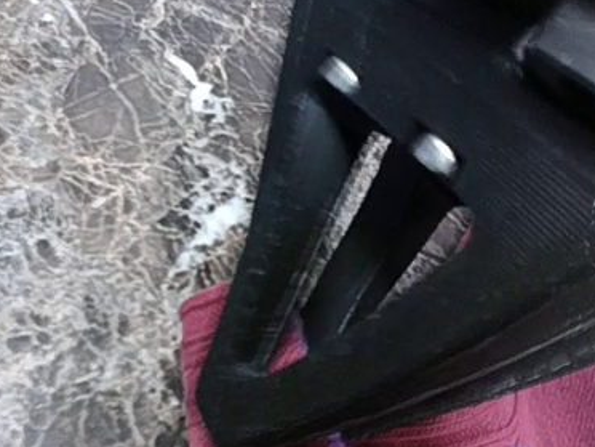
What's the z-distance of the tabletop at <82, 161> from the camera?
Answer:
About 133 mm
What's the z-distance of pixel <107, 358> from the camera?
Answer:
About 109 mm
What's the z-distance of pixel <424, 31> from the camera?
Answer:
About 65 mm
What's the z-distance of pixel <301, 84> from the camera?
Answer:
About 80 mm
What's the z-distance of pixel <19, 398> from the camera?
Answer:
About 98 mm
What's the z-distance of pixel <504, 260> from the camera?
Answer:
About 53 mm
